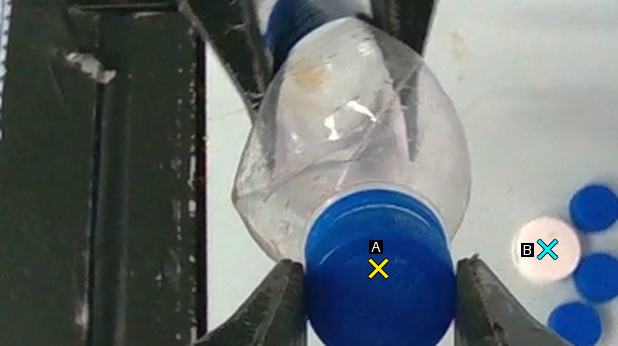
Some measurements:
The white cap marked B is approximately 1.6 in in width.
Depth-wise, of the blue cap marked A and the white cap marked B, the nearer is the blue cap.
